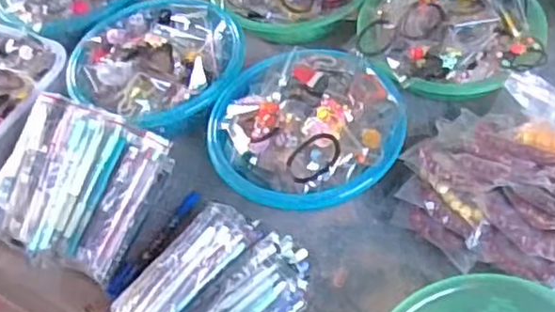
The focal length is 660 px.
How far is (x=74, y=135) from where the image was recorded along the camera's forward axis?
2.378ft

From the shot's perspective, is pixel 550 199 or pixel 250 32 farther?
pixel 250 32

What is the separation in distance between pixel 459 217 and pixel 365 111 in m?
0.167

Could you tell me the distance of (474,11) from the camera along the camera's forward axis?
0.806m

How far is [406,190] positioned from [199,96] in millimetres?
279

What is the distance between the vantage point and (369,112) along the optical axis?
2.516 ft

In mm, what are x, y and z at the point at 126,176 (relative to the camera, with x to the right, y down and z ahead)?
(-160, 21, 736)

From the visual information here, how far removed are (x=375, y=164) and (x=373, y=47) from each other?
178 millimetres

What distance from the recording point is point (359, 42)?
32.61 inches

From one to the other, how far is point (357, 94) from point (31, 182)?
36.6 centimetres

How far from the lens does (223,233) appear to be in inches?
27.72

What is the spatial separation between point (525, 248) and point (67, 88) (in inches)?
22.73

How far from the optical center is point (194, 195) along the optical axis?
79.9cm

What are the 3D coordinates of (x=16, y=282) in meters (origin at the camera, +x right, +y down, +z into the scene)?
(-0.298, 0.144, 0.809)

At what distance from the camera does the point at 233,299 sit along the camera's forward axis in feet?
2.196

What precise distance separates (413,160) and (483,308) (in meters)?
0.172

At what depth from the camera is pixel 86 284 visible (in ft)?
2.636

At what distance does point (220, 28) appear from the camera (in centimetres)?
85.6

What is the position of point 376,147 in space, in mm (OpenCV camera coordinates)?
(112, -10, 726)
